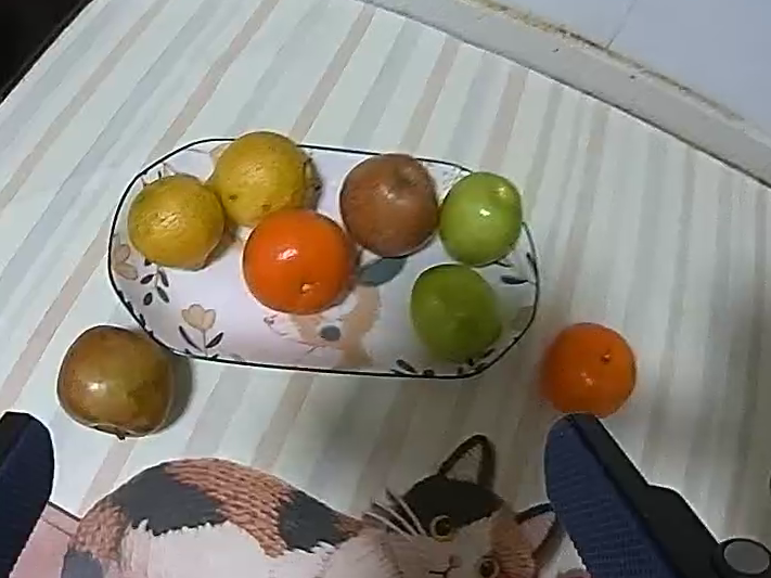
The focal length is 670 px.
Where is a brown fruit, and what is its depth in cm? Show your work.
Pixel: (389, 205)
Endpoints: (373, 156), (406, 255)
Apparent size = √((406 - 373)² + (255 - 156)²) = 104 px
Physical size ≈ 6.6 cm
Distance from the camera = focal length · physical size / apparent size = 670 · 6.6 / 104 = 42.5 cm
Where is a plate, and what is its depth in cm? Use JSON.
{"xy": [203, 313], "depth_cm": 41.6}
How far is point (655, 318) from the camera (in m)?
0.447
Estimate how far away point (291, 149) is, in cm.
41.3
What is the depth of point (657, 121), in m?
0.536
